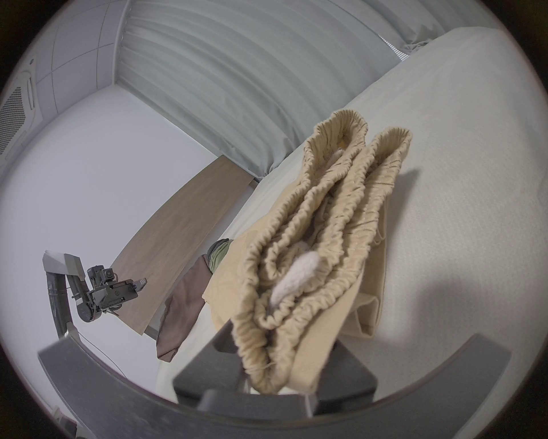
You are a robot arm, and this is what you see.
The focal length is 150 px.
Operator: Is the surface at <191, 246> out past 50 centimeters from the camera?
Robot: Yes.
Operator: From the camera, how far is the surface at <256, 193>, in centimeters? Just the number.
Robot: 96.0
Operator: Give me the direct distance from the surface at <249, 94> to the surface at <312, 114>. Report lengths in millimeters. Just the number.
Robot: 473
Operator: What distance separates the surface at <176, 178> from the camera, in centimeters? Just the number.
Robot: 106.0
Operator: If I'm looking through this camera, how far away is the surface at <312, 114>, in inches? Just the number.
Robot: 33.3
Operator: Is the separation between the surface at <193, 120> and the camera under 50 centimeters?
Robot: No.
